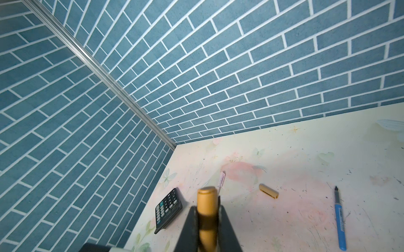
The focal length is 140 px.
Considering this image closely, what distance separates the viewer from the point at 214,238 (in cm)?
8.0

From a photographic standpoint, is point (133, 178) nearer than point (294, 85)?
No

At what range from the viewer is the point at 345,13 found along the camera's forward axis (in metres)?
0.313

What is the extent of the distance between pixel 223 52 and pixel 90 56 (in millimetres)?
608

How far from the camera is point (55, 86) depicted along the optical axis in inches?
21.65

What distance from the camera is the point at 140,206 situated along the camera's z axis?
2.388 ft

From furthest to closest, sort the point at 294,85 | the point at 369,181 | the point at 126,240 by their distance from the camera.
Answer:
1. the point at 126,240
2. the point at 294,85
3. the point at 369,181

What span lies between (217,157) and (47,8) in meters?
0.860

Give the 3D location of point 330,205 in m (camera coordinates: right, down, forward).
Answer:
(0.290, 0.159, 0.330)

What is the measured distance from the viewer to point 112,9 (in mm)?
467

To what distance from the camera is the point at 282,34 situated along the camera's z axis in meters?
0.372

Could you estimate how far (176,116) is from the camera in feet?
2.423

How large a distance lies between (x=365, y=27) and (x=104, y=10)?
2.402 feet

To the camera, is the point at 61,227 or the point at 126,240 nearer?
the point at 61,227

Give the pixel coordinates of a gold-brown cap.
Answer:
[206, 201]

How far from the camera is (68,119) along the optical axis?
22.14 inches

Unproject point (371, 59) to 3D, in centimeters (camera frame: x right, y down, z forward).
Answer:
(40.9, -16.9, 35.0)

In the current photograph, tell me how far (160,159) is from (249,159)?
1.812 feet

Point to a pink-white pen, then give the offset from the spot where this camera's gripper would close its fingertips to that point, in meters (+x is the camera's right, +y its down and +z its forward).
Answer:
(221, 182), offset (0.059, 0.127, 0.437)
